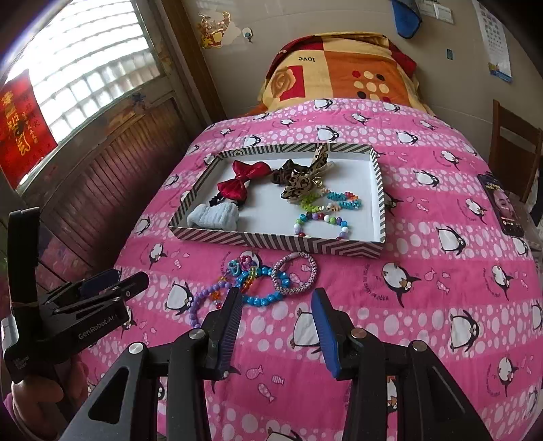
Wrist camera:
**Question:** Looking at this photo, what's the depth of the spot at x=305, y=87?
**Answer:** 509 millimetres.

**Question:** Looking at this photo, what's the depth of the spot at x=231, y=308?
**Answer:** 98 millimetres.

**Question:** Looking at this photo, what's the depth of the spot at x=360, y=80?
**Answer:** 461 millimetres.

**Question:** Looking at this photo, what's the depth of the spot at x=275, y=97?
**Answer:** 568 millimetres.

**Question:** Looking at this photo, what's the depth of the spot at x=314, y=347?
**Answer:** 200 millimetres.

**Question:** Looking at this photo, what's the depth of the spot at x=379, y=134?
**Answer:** 393 millimetres.

